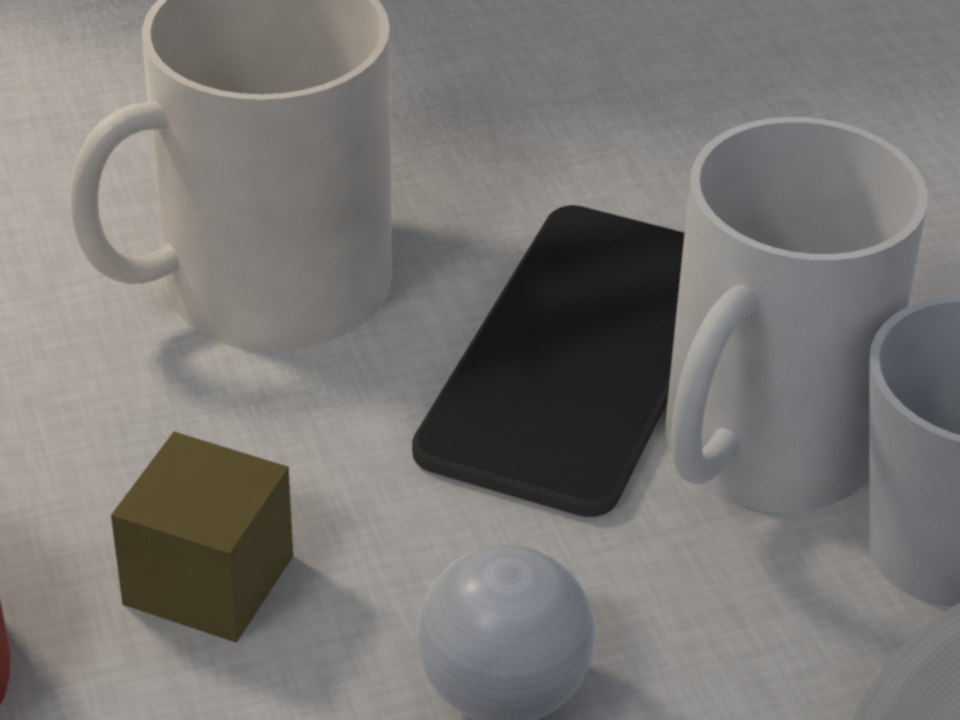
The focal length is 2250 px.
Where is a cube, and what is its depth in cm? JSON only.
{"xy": [203, 536], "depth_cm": 70.2}
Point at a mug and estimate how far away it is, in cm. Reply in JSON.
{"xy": [787, 308], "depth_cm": 71.4}
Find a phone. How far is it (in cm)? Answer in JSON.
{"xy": [564, 367], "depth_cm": 81.5}
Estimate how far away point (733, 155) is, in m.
0.76
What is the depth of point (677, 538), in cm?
76.3
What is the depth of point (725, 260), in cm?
71.5
